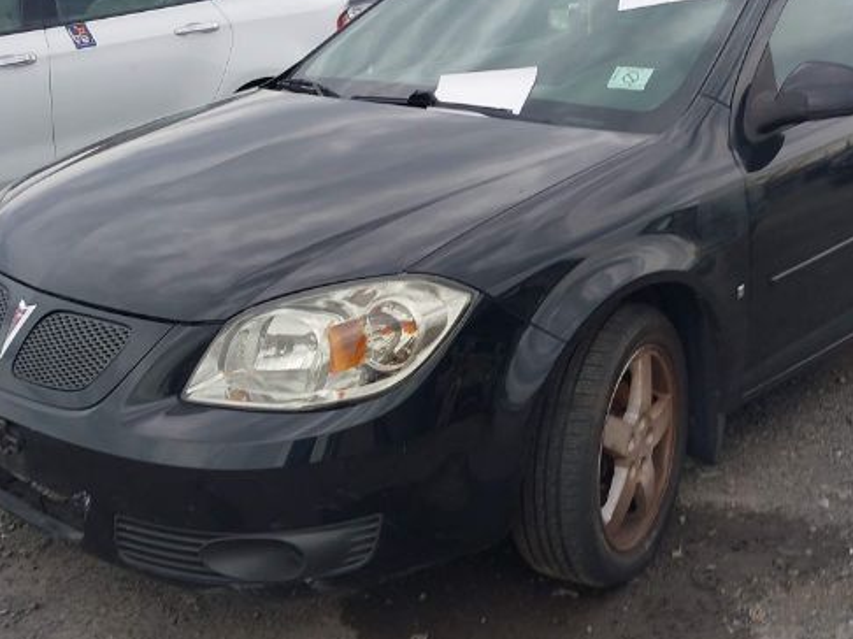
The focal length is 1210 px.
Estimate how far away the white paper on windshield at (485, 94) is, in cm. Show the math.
Opposite edges: (433, 94), (533, 87)
Real span: about 28.0 cm
Span in pixels = sqrt((533 - 433)^2 + (94 - 87)^2) = 100 px
Distance from the camera = focal length * real span / span in pixels = 1210 * 28.0 / 100 = 338.8 cm
